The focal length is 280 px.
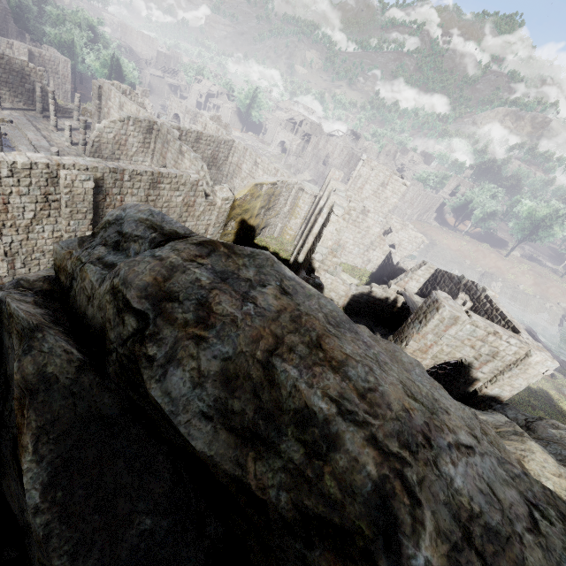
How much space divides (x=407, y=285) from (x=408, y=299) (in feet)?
23.0

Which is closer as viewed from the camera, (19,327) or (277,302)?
(277,302)

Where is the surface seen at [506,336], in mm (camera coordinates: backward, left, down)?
(-12062, -9518, 2281)

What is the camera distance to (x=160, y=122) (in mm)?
24297

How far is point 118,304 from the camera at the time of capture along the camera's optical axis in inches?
73.8

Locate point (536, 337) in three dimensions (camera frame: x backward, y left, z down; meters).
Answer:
(-32.53, -29.13, 6.25)

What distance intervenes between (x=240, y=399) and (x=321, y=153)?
7471cm

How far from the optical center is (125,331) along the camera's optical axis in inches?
69.9

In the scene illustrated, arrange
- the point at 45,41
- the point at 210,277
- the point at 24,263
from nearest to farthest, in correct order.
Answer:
the point at 210,277
the point at 24,263
the point at 45,41

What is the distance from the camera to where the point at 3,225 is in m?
12.9

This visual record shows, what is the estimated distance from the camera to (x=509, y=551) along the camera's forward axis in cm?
117

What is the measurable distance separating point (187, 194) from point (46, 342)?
19.3 meters

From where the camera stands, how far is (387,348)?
5.66m

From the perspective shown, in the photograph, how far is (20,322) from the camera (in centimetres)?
201

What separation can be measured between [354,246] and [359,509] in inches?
1228

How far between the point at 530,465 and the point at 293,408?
8.89m

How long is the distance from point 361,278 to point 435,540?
2993cm

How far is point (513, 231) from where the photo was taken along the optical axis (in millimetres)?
55719

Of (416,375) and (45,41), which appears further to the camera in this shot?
(45,41)

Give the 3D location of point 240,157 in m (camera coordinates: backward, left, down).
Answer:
(-32.22, 4.88, -14.25)

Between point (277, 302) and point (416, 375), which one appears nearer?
point (277, 302)

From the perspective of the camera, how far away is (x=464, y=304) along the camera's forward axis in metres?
16.9

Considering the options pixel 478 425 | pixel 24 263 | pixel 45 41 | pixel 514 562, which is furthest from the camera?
pixel 45 41
